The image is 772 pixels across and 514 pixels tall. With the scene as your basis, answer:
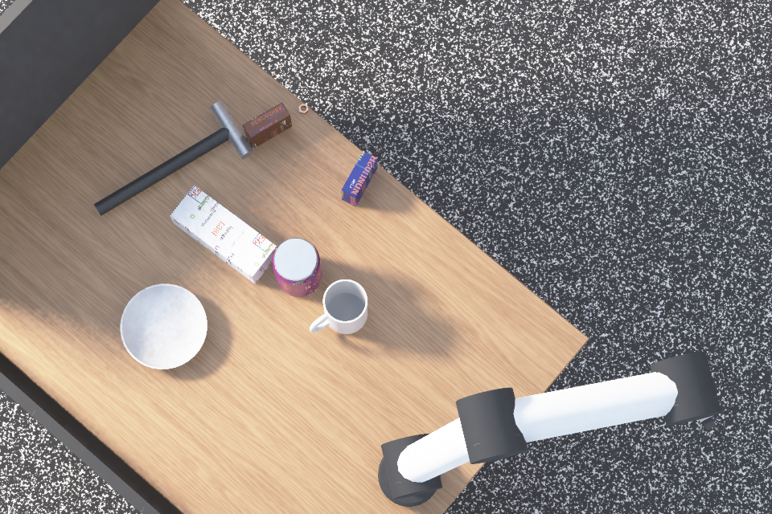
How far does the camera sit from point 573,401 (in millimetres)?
2194

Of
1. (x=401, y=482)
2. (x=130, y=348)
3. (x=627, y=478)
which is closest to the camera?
(x=401, y=482)

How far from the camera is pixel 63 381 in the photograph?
9.100 feet

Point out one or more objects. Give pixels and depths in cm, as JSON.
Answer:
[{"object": "bowl", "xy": [163, 326], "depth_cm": 279.2}]

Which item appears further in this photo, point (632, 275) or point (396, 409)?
point (632, 275)

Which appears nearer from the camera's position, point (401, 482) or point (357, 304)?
point (401, 482)

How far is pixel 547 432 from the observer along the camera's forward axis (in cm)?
218.9

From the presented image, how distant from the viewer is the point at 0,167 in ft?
9.345

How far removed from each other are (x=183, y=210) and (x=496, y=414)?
851mm

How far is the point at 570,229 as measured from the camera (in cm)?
369.6

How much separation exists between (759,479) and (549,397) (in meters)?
1.540

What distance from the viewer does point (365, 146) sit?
373.5 cm

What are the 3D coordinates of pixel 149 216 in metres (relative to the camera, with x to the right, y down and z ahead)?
(-0.422, -0.073, 2.839)

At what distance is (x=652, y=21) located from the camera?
3.808 meters

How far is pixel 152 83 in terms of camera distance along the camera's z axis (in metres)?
2.892

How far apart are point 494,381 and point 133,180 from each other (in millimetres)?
734

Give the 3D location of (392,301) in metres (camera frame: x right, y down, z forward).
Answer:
(0.011, 0.079, 2.810)

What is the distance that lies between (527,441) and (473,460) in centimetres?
8.3
